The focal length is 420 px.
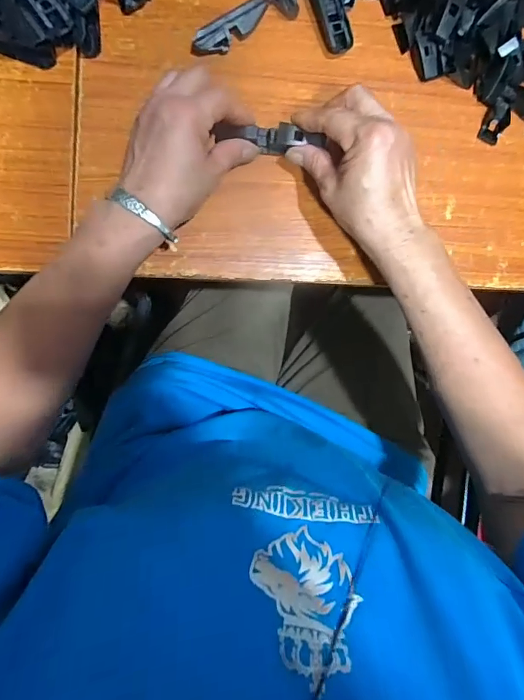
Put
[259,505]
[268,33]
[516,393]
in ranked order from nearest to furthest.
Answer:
[259,505], [516,393], [268,33]

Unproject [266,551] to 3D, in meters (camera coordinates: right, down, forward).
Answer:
(0.003, 0.109, 0.251)

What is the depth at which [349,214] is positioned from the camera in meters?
0.301

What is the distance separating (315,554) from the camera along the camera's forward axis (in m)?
0.257

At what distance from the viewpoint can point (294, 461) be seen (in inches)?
14.01

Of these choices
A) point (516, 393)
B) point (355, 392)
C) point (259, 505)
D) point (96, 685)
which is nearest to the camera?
point (96, 685)

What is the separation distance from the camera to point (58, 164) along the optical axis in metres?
0.345

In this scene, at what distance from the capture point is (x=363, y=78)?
1.172 ft

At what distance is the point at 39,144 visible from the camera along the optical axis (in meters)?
0.341

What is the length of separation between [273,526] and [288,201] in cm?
25.7

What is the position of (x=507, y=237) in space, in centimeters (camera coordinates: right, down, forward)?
(23.3, -10.8, 38.4)

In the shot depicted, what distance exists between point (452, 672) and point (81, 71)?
46.3cm

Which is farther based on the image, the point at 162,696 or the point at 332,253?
the point at 332,253

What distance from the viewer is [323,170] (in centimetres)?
31.8

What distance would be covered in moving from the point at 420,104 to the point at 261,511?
36.9cm

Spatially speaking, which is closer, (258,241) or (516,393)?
(516,393)

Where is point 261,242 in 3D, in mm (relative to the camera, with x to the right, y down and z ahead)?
(0, -98, 366)

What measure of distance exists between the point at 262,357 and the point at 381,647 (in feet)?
1.108

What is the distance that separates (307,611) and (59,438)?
77.7 centimetres

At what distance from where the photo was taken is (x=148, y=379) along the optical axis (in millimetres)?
436

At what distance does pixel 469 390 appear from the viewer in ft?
1.028
